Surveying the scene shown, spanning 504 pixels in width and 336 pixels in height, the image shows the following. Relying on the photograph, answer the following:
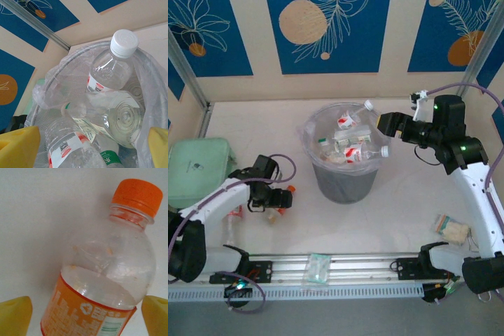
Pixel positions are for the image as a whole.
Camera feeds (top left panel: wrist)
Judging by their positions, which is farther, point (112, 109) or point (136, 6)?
point (136, 6)

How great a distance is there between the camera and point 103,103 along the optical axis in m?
0.198

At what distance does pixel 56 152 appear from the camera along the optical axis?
174mm

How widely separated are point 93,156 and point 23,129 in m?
0.099

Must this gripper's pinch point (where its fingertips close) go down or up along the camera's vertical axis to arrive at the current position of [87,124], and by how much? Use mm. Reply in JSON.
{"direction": "down", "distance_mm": 30}

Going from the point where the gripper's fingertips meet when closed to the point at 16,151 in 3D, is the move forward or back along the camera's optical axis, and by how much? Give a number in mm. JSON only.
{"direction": "back", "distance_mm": 24}

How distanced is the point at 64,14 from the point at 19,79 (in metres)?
0.425

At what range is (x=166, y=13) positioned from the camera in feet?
1.583

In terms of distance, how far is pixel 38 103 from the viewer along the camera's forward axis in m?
0.292

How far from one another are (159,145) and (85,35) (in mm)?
790

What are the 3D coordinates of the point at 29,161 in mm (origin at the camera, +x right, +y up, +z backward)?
(-32, -46, -83)

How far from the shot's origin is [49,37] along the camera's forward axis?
2.947 ft

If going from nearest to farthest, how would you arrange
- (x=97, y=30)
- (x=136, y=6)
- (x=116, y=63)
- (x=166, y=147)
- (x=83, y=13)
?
(x=166, y=147)
(x=116, y=63)
(x=136, y=6)
(x=83, y=13)
(x=97, y=30)

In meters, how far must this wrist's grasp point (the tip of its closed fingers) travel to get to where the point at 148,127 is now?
0.055

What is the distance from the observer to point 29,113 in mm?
292

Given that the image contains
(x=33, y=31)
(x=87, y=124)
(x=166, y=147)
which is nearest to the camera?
(x=166, y=147)

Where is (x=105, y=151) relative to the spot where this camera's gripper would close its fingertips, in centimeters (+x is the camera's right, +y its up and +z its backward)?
(2.9, -7.8, -13.1)

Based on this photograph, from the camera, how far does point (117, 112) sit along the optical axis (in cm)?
17.7

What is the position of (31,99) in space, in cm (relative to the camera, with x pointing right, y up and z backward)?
(-29.3, -9.0, -79.0)

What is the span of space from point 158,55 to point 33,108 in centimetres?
42.6

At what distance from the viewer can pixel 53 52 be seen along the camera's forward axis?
924 mm

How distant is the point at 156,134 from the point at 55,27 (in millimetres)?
857

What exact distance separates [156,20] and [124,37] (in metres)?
0.494

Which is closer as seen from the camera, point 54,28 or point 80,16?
point 80,16

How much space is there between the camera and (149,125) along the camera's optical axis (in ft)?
0.381

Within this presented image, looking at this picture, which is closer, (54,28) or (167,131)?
(167,131)

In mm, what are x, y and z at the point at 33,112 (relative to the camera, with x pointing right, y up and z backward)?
(-106, -59, -295)
